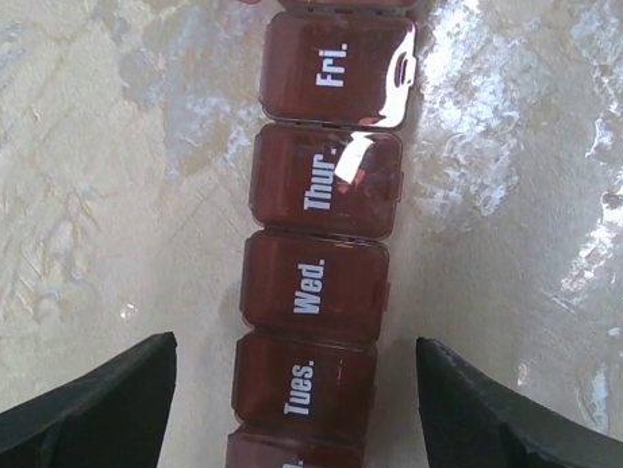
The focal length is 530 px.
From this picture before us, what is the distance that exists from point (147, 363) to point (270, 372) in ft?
0.116

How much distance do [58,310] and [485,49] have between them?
0.540 feet

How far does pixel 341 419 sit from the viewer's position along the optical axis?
0.143 metres

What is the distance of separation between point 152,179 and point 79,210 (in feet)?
0.099

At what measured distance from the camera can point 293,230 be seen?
0.142 meters

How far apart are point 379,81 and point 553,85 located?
51 mm

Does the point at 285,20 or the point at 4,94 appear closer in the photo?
the point at 285,20

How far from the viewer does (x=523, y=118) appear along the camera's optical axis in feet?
0.486

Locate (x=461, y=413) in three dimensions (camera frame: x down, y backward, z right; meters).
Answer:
(0.035, -0.100, 0.029)

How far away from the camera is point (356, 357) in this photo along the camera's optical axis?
142 millimetres

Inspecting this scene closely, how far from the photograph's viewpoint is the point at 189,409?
17.8cm

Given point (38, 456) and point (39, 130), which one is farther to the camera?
point (39, 130)

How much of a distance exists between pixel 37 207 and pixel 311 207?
107mm

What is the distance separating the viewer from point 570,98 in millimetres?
145

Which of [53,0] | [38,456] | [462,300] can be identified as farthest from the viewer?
[53,0]

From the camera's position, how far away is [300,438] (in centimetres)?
14.4

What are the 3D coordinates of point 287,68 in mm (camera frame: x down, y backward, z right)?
(-43, -139, -6)

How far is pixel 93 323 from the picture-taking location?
0.605 feet

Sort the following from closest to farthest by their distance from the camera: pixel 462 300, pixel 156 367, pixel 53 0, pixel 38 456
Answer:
pixel 38 456 → pixel 156 367 → pixel 462 300 → pixel 53 0

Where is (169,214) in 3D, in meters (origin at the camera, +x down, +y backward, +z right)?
(-0.006, -0.175, -0.047)

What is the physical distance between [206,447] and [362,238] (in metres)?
0.094

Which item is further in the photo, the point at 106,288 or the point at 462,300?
the point at 106,288

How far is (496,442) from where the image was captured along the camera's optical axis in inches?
3.16
